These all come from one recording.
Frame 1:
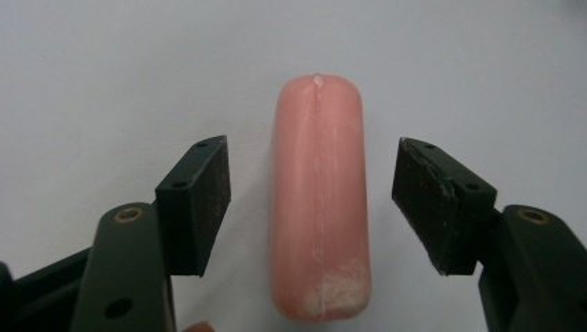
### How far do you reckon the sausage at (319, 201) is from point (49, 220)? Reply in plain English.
About 11.8 centimetres, straight-line.

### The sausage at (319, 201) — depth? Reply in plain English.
It's 8.6 centimetres away.

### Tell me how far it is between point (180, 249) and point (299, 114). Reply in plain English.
It's about 5.2 centimetres.

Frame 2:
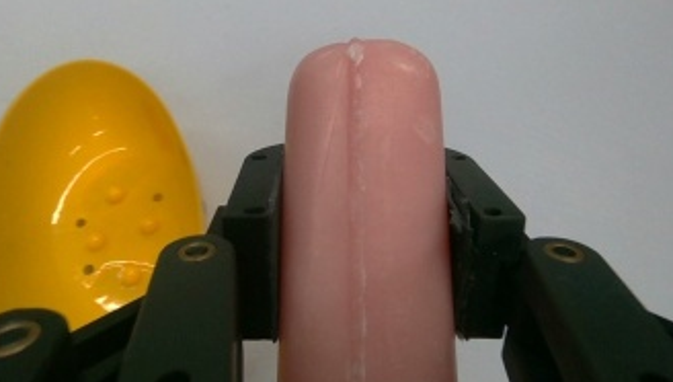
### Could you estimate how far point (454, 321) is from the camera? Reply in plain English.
It's roughly 8.6 centimetres from the lens.

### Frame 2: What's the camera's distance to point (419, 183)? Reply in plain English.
The depth is 8.5 centimetres.

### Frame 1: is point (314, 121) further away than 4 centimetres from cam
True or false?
True.

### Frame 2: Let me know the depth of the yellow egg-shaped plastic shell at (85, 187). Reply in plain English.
Close to 18.2 centimetres.

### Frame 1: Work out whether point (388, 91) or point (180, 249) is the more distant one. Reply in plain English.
Point (388, 91), it's more distant.

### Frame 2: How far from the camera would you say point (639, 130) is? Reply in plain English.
Its depth is about 25.8 centimetres.

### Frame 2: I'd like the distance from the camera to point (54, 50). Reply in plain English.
Around 23.9 centimetres.

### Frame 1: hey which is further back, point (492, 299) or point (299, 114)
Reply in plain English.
That would be point (299, 114).

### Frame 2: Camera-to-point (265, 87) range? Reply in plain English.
The depth is 24.4 centimetres.

